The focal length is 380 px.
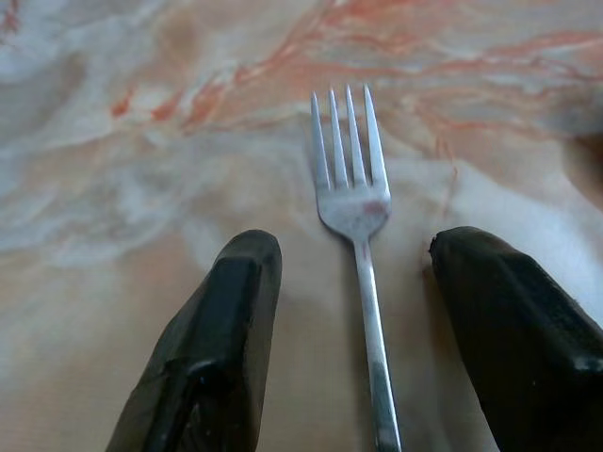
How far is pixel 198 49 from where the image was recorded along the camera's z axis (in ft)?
0.589

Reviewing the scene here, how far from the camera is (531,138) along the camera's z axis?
12.7 cm

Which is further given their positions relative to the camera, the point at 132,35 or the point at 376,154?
the point at 132,35

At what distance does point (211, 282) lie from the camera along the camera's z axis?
0.070m

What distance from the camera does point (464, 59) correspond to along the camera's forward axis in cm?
15.1

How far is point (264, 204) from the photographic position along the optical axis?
0.420 feet

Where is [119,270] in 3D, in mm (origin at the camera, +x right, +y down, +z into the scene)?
(-60, 15, 123)

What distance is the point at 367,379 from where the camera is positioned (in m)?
0.096

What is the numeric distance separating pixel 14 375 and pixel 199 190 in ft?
0.257

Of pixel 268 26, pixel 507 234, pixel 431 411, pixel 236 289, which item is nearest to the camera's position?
pixel 236 289

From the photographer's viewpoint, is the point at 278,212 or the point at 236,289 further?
the point at 278,212

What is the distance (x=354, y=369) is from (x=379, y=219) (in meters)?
0.045

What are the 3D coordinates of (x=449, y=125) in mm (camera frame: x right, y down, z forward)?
(53, -36, 135)

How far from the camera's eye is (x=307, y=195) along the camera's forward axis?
0.127 metres

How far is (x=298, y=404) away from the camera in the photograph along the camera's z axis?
3.74 inches

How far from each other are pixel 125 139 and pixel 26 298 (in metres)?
0.070

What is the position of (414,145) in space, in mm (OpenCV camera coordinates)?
(40, -28, 132)

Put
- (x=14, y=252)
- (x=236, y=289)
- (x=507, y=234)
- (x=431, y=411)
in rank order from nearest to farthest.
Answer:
(x=236, y=289), (x=431, y=411), (x=507, y=234), (x=14, y=252)

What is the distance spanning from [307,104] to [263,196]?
4.7cm

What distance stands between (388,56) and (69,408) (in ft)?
0.553

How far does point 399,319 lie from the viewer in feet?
0.335

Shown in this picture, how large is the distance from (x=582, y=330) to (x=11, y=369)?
0.143 meters

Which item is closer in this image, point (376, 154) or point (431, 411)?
point (431, 411)
